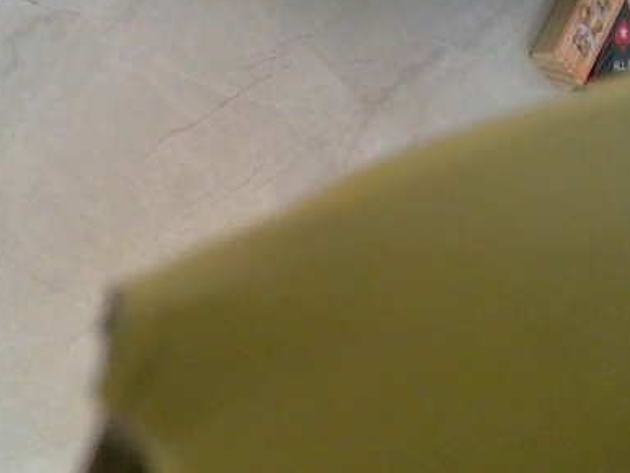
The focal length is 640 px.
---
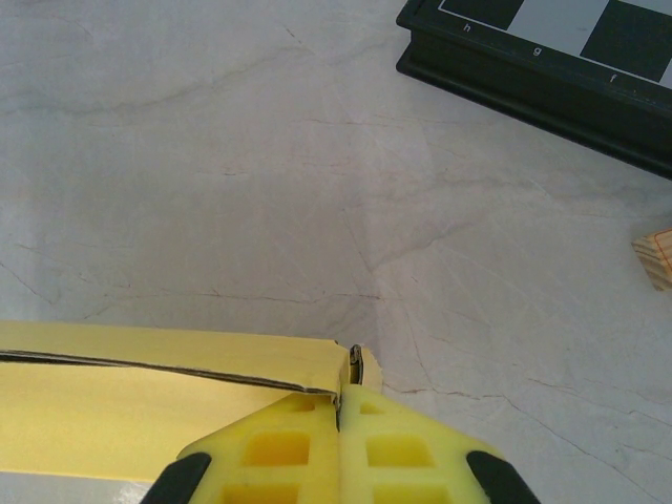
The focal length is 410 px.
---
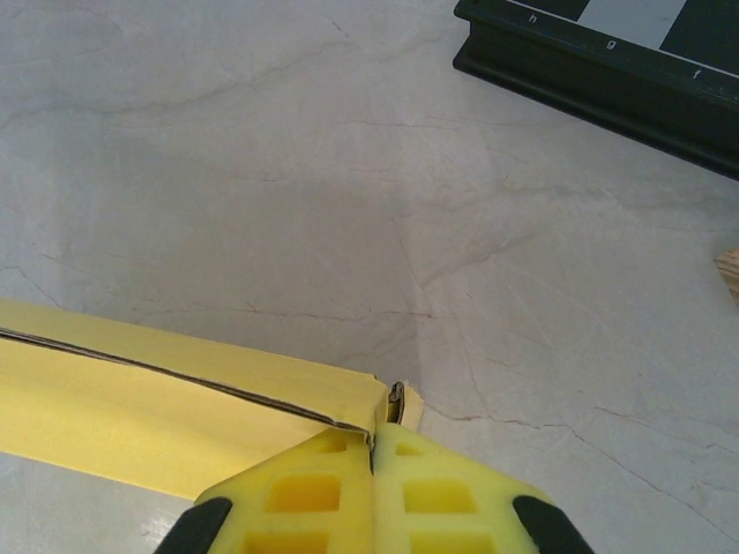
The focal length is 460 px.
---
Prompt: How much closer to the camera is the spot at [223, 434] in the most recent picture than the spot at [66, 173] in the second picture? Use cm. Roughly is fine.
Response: 20cm

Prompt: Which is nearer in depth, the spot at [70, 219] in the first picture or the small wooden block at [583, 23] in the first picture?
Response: the spot at [70, 219] in the first picture

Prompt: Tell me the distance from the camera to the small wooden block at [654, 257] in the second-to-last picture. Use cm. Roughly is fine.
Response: around 21cm

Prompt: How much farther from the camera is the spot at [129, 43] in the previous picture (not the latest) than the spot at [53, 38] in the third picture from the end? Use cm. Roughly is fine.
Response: 11cm

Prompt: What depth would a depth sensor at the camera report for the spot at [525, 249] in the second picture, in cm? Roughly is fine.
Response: around 23cm

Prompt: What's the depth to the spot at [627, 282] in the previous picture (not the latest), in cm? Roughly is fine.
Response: around 22cm

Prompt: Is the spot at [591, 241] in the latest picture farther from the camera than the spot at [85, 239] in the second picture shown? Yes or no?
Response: no

